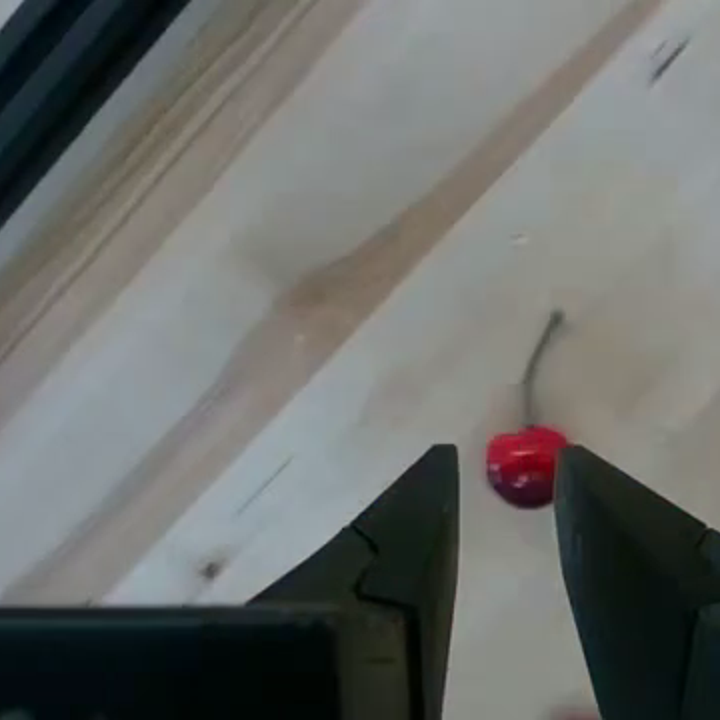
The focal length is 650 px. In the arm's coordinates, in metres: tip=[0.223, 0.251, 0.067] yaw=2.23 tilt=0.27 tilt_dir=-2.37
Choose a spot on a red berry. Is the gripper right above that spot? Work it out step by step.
Red berry: at (523, 451)
Spot straight below the gripper: (502, 399)
Offset right in the picture ≈ 0.006 m
Offset up in the picture ≈ -0.011 m
Picture right, in the arm's axes = (cos(yaw), sin(yaw)) = (cos(2.23), sin(2.23)) = (-0.612, 0.790)
Picture up, in the arm's axes = (-sin(yaw), cos(yaw)) = (-0.790, -0.612)
Move = offset right × picture right + offset up × picture up = 0.006 × (-0.612, 0.790) + (-0.011) × (-0.790, -0.612) = (0.005, 0.011) m
Target = tip + move = (0.223, 0.251) + (0.005, 0.011) = (0.228, 0.262) m
Distance to move = √(0.005² + 0.011²) = 0.012 m
Lined up (within 0.02 m)? 0.012 < 0.02, so yes
